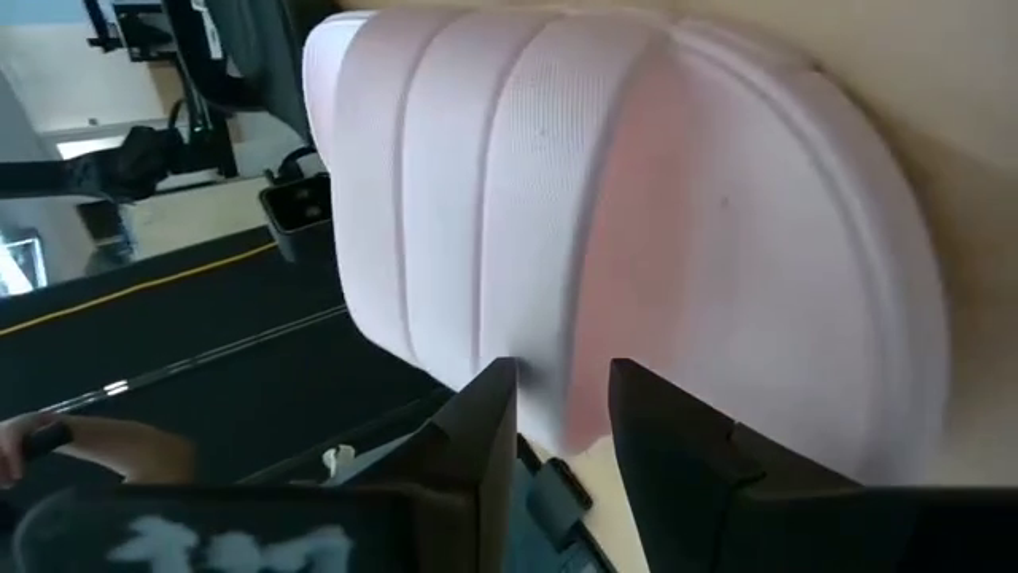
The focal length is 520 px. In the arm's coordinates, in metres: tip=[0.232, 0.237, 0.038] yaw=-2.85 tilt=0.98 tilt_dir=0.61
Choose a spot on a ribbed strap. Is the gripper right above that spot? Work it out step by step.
Ribbed strap: at (547, 382)
Where the gripper would land: (561, 377)
Offset right in the picture ≈ 0.001 m
Offset up in the picture ≈ 0.002 m
Picture right, in the arm's axes = (cos(yaw), sin(yaw)) = (cos(-2.85), sin(-2.85)) = (-0.958, -0.287)
Picture up, in the arm's axes = (-sin(yaw), cos(yaw)) = (0.287, -0.958)
Move = offset right × picture right + offset up × picture up = 0.001 × (-0.958, -0.287) + 0.002 × (0.287, -0.958) = (0.000, -0.002) m
Target = tip + move = (0.232, 0.237) + (0.000, -0.002) = (0.232, 0.235) m
Distance to move = √(0.000² + (-0.002)²) = 0.002 m
Lined up (within 0.02 m)? 0.002 < 0.02, so yes
